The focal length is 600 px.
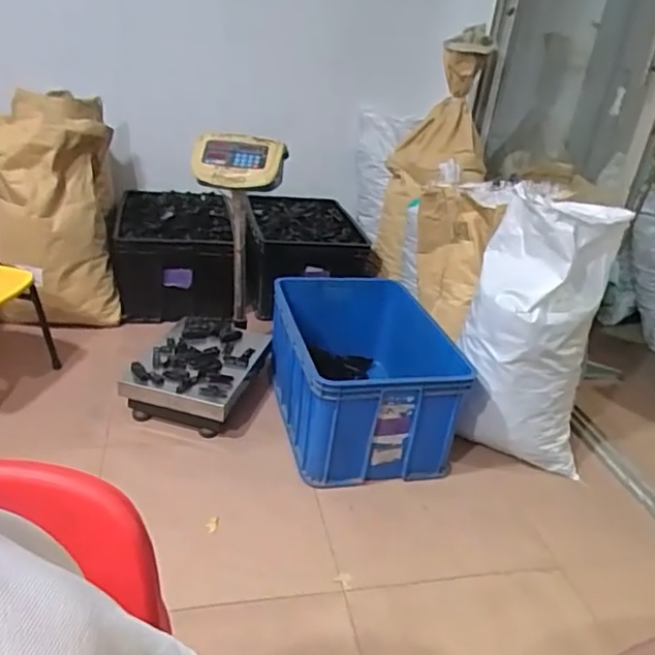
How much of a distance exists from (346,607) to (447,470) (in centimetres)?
53.0

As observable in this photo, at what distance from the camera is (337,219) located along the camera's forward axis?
238.3cm

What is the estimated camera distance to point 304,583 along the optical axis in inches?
47.75

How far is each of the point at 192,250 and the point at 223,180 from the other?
37.9 centimetres

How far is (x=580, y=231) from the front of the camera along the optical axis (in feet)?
4.809

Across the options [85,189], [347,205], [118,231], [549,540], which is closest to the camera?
[549,540]

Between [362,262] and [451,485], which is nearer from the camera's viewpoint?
[451,485]

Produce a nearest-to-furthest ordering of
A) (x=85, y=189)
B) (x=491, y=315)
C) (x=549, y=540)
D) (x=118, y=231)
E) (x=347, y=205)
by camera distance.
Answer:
(x=549, y=540) < (x=491, y=315) < (x=85, y=189) < (x=118, y=231) < (x=347, y=205)

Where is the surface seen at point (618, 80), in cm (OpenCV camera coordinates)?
(120.6, -102.6, 249.9)

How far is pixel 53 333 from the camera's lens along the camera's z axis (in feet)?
6.082

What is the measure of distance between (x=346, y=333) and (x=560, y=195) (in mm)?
757

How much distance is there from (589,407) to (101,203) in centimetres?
172.7

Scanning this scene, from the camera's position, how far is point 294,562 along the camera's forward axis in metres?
1.257

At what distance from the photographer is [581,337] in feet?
5.100

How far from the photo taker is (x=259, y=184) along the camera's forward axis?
5.523ft

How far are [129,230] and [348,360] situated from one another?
846 mm

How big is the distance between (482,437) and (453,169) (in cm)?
95.2

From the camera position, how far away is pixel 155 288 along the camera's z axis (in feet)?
6.550

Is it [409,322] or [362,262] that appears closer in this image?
[409,322]

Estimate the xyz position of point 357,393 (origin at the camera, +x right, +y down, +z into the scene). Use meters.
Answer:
(0.070, 0.150, 1.377)

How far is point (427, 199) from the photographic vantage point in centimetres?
182.4

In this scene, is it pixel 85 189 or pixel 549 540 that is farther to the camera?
pixel 85 189

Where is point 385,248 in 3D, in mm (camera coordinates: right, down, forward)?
(233, -316, 2411)
